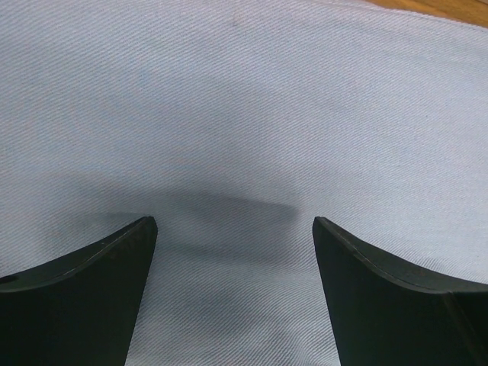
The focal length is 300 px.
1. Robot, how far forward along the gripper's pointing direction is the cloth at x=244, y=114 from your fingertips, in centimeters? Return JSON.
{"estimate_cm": 4.4}
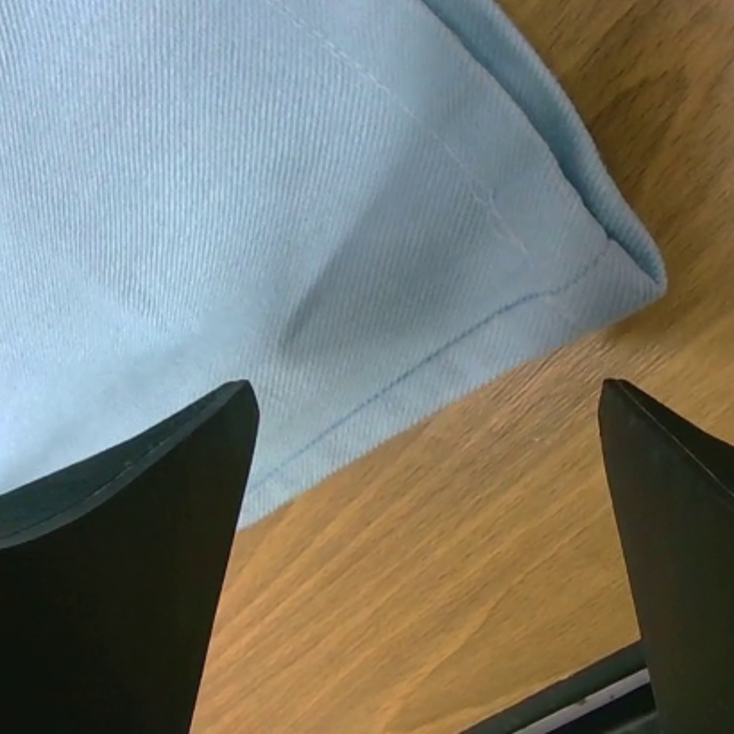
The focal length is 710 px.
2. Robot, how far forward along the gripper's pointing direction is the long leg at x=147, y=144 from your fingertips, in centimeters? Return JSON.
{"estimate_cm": 4.8}
